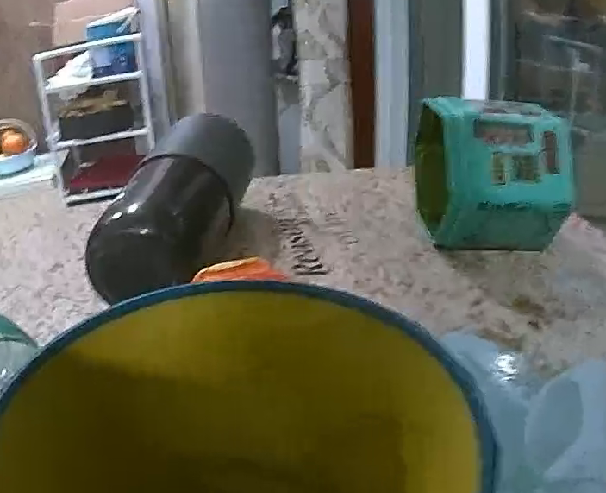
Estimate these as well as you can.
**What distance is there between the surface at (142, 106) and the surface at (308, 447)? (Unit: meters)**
Roughly 1.579 m in a straight line.

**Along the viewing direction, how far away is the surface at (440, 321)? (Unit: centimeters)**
It's roughly 28.5 cm from the lens.

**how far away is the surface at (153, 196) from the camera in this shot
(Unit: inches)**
Around 10.9 in.

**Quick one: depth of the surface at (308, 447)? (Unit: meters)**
Approximately 0.106 m.

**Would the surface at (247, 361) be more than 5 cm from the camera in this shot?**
Yes

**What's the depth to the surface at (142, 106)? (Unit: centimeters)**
Around 153.2 cm.

